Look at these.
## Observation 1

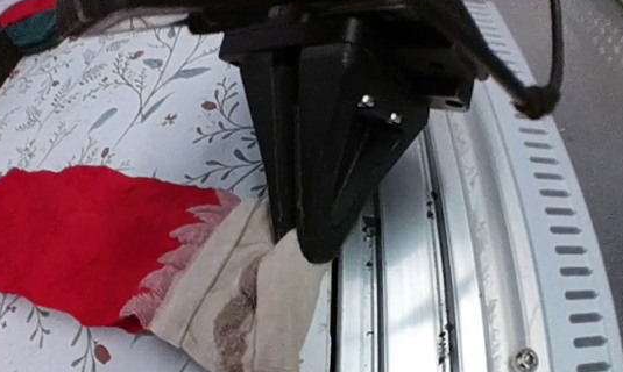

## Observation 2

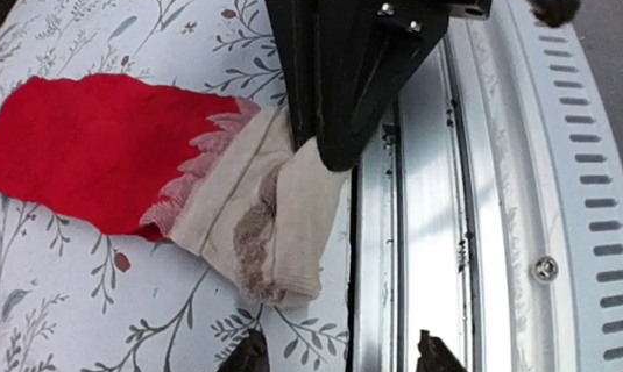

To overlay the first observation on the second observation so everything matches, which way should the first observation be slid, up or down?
up
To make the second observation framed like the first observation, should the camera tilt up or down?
up
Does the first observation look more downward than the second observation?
no
